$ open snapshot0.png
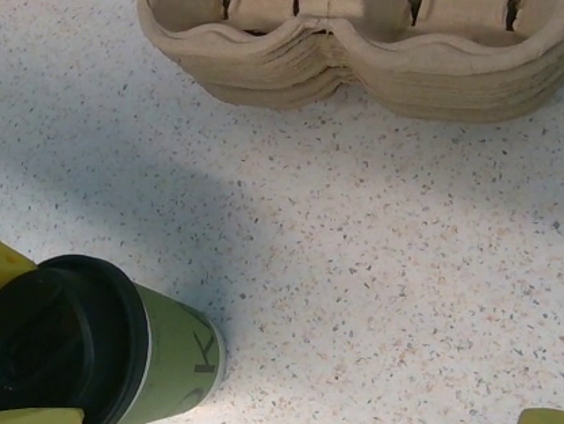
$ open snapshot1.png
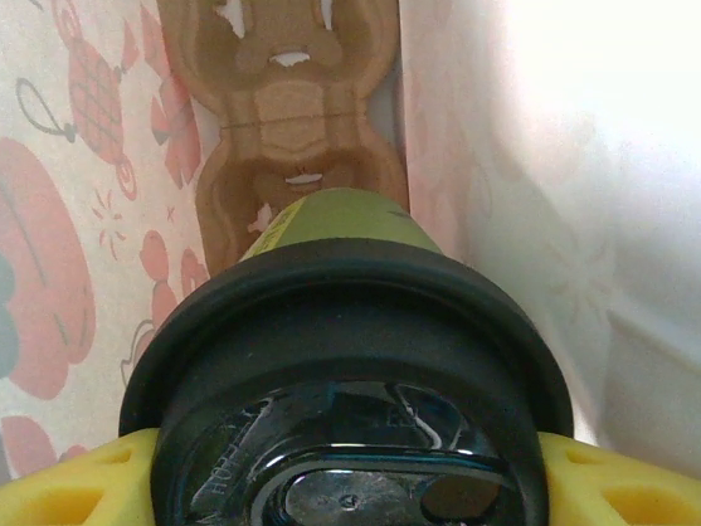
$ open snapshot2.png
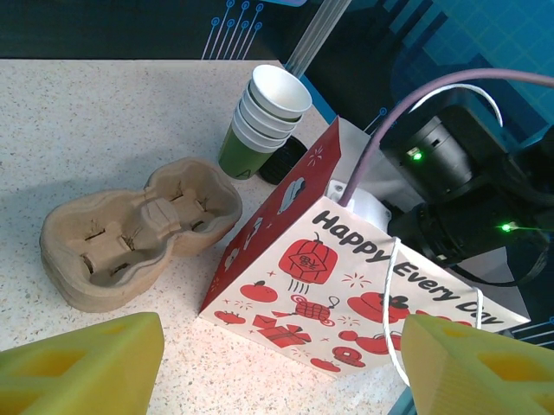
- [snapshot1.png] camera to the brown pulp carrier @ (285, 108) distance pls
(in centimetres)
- 24.7 centimetres
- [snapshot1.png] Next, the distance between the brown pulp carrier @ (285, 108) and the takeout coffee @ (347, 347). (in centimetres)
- 20.1 centimetres
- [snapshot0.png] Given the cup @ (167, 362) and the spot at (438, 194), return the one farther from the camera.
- the spot at (438, 194)
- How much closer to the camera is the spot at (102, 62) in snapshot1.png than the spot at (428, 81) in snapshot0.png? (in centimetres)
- 7.0 centimetres
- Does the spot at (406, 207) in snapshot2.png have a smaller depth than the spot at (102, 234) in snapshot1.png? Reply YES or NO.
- NO
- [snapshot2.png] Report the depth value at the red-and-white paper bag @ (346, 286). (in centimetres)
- 29.9 centimetres
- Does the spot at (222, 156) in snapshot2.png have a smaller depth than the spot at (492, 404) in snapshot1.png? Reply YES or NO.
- NO
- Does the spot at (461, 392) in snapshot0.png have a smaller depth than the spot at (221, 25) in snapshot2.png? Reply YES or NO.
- YES
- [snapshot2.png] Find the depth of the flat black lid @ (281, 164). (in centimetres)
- 55.9 centimetres
